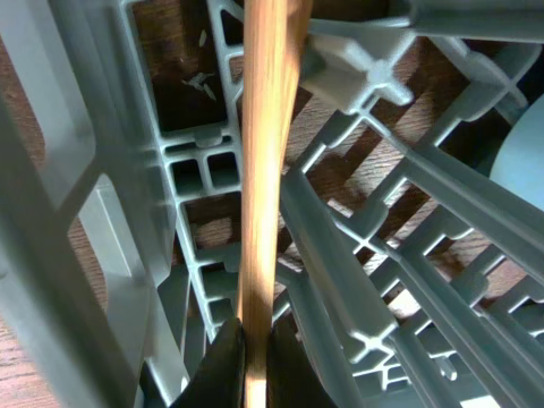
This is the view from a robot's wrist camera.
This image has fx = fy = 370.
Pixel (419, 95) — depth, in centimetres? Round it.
15
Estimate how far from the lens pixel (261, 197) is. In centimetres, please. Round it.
7
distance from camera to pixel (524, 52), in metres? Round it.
0.14
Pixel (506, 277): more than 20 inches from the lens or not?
No.
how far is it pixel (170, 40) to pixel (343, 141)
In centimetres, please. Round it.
8
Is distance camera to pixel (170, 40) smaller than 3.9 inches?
No.
